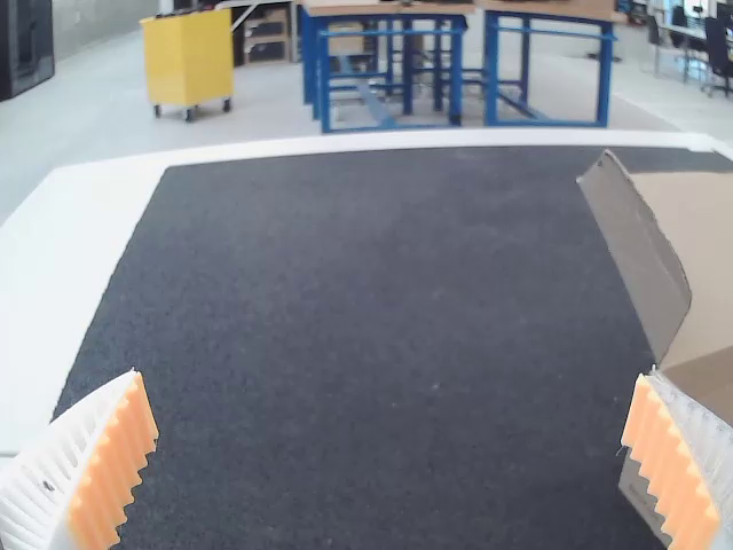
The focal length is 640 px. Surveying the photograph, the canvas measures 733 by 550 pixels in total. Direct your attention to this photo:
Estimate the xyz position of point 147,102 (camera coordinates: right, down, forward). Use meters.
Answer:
(-2.280, -1.689, 5.188)

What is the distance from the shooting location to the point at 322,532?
1.062 ft

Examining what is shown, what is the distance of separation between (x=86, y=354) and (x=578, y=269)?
0.471 meters

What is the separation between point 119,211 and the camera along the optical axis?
2.524 feet

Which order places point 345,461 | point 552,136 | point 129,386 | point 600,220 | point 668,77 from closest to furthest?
point 129,386 → point 600,220 → point 345,461 → point 552,136 → point 668,77

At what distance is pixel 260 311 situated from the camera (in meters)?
0.537

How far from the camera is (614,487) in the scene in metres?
0.349

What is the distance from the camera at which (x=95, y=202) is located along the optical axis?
0.808m

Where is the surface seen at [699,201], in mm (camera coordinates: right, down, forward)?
(204, -57, 376)

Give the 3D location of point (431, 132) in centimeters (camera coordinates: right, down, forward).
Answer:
(6.3, -26.9, 107.9)

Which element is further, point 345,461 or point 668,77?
point 668,77

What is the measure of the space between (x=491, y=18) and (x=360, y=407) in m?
2.995

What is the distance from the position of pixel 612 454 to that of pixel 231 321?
0.325m

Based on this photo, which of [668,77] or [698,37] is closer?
[698,37]

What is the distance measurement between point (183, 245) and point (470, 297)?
0.319 metres

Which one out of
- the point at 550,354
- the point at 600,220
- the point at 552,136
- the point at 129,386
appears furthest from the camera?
the point at 552,136

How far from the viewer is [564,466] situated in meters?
0.368

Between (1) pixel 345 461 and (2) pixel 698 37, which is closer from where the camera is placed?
(1) pixel 345 461

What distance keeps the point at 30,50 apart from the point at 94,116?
1.895m

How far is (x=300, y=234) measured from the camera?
686 mm

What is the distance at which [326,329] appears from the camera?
513 millimetres

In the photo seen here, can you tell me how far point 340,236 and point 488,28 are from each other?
2.725m

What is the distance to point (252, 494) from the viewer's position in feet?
1.140
